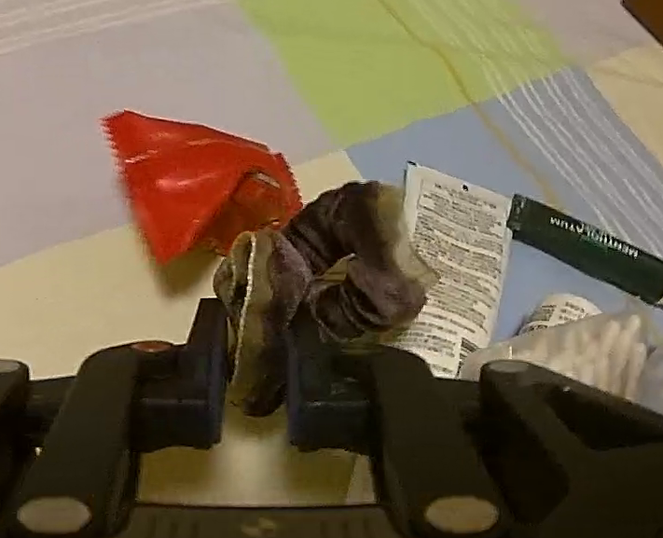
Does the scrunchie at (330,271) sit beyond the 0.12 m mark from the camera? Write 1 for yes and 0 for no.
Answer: 1
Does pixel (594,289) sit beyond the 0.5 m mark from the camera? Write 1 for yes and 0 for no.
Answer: 0
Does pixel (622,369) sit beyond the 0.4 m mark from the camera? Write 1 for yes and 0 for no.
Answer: 0
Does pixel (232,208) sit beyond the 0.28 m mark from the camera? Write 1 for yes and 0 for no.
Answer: 0
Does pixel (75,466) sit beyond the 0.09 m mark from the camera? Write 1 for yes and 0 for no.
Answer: 0
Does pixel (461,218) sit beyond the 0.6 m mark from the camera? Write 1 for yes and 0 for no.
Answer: 0
